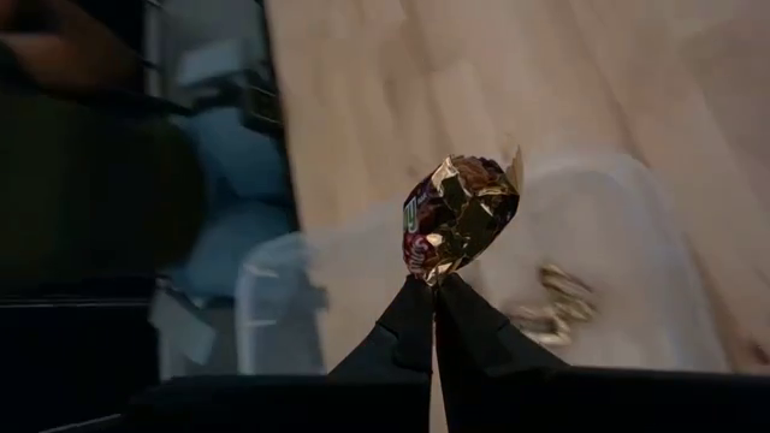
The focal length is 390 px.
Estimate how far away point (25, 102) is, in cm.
56.9
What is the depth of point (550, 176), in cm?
30.7
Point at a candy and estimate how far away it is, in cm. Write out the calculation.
Pixel: (461, 205)
Edge pixels: (428, 176), (492, 240)
Span in pixels = sqrt((492 - 428)^2 + (240 - 176)^2) = 91 px
Real span ≈ 2.3 cm
Distance = focal length * real span / span in pixels = 390 * 2.3 / 91 = 9.9 cm
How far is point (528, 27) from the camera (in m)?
0.33
